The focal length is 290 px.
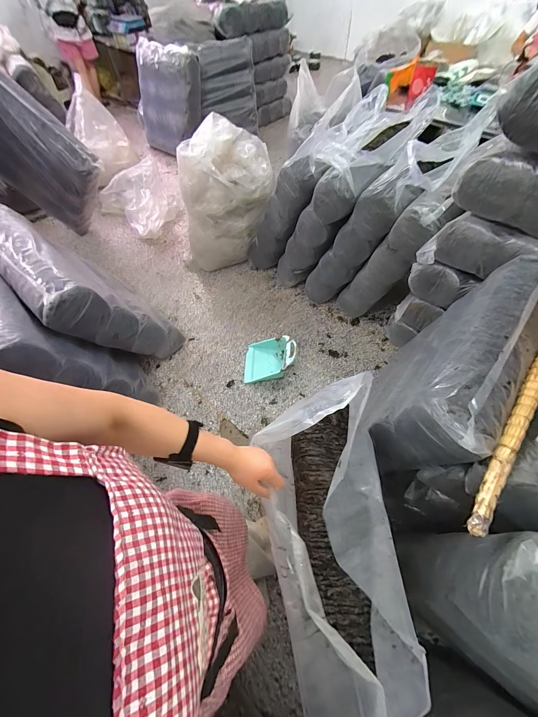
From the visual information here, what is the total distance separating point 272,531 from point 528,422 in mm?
618

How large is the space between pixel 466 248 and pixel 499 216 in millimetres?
137

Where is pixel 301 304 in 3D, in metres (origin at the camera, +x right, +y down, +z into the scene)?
(0.202, -0.341, 1.815)

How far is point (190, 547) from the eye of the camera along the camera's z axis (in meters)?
0.28

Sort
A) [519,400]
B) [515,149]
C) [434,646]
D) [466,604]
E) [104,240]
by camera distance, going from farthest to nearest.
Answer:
[104,240] > [434,646] > [515,149] > [519,400] > [466,604]

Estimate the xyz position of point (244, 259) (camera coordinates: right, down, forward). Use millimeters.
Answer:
(-167, -674, 1960)

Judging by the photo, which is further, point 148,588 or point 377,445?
point 377,445

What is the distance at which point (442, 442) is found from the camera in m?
0.70

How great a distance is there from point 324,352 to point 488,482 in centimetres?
109.4

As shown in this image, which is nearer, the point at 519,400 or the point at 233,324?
the point at 519,400

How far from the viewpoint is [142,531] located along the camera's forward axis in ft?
0.72

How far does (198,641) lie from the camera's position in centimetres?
23.2

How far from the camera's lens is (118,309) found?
1.20 meters

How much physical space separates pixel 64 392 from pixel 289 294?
5.445 feet

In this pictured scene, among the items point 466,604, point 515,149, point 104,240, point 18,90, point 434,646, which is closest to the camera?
point 466,604

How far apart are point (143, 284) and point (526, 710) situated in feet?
7.66

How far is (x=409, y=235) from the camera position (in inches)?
45.53

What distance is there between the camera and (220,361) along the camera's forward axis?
1630 mm

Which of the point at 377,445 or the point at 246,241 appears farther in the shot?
the point at 246,241

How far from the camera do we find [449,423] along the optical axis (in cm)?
62.4

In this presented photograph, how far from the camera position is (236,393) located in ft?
4.99

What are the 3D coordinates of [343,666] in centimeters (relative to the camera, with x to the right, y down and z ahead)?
(12.9, 53.2, 49.7)

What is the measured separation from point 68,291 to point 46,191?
1.45m
